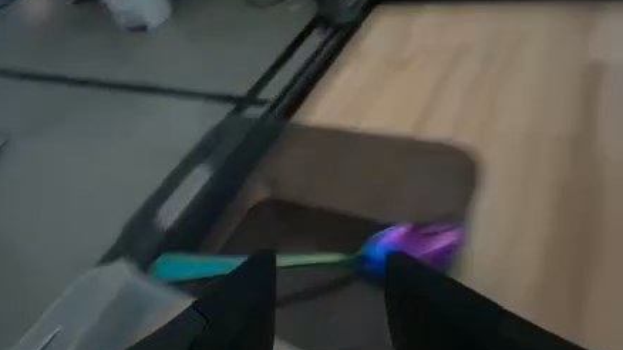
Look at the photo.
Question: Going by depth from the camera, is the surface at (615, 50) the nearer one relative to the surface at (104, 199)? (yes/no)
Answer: yes

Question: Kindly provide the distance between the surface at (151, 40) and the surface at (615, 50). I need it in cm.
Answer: roughly 286 cm

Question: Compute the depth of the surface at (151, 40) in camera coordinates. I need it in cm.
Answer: roughly 288 cm

